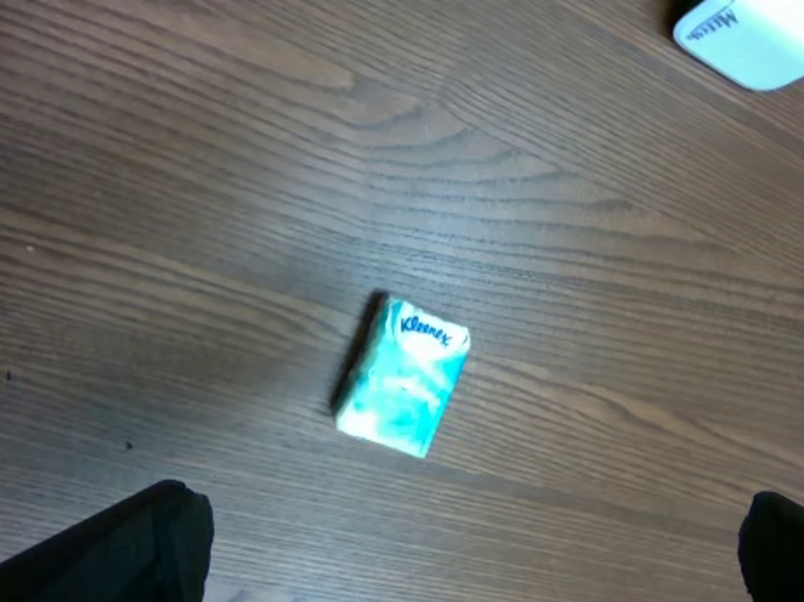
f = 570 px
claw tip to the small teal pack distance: 8 inches
